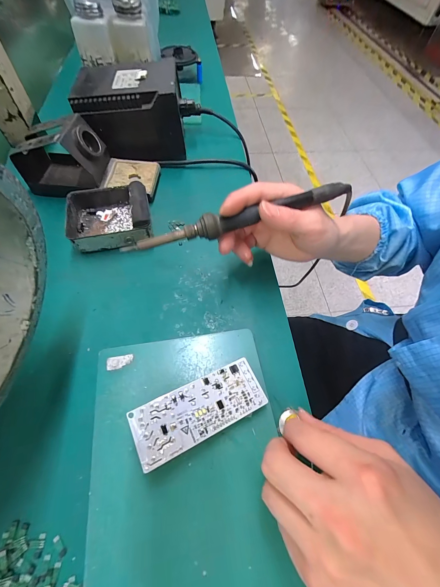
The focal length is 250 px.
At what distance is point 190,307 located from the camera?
268mm

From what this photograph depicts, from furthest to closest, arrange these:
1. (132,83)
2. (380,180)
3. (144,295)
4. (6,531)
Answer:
1. (380,180)
2. (132,83)
3. (144,295)
4. (6,531)

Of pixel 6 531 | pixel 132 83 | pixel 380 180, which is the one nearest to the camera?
pixel 6 531

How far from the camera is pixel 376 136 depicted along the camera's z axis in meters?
1.730

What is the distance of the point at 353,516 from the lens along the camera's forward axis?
0.392 feet

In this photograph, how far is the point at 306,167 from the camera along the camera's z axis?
1573mm

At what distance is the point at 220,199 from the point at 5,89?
301 mm

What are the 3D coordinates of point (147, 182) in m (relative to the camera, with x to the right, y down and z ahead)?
(-0.099, -0.152, 0.344)

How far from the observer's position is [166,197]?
15.83 inches

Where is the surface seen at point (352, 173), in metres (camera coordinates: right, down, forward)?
(0.824, -0.745, 1.561)

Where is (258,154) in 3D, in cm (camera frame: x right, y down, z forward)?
(25.2, -91.0, 165.2)

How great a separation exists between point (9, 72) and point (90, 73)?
0.094 metres

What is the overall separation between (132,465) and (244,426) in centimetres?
9.0

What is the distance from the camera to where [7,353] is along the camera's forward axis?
193mm

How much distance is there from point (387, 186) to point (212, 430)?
73.80 inches

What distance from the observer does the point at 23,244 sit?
0.588 feet

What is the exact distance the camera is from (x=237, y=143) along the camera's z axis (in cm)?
43.1

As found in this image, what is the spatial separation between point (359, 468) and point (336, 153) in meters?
1.894

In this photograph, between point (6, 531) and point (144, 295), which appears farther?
point (144, 295)

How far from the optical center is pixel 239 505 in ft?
0.607

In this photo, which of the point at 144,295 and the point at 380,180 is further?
the point at 380,180

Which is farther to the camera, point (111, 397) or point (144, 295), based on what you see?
point (144, 295)

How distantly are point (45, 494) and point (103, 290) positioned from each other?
17.4 centimetres
